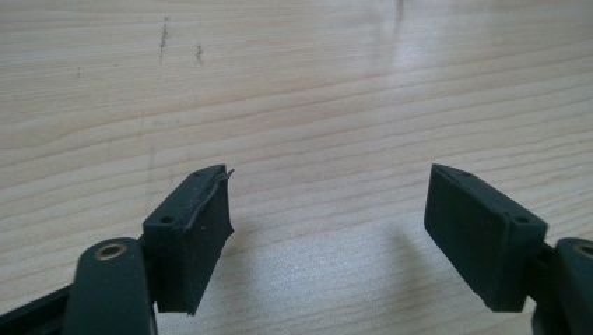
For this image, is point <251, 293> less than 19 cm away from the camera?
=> yep
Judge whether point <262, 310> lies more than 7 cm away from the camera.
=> yep
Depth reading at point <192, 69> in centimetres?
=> 16.7 cm
